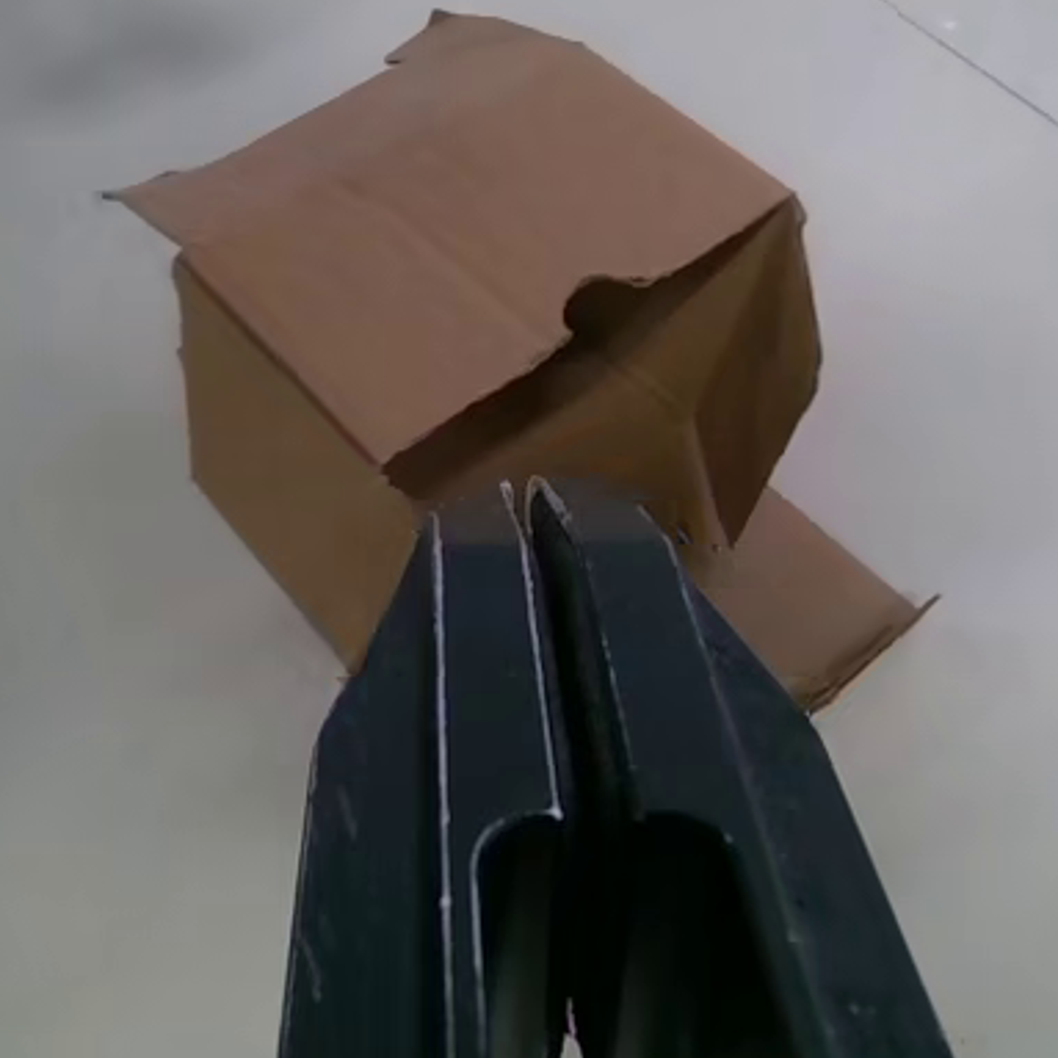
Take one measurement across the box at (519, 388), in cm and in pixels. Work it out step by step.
Real size ≈ 13.1 cm
Opposite edges: (198, 480), (809, 306)
Size in the image = sqrt((809 - 198)^2 + (480 - 306)^2) = 635 px
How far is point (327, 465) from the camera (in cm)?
18.7
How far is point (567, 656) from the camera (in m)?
0.071
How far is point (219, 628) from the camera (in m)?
0.228
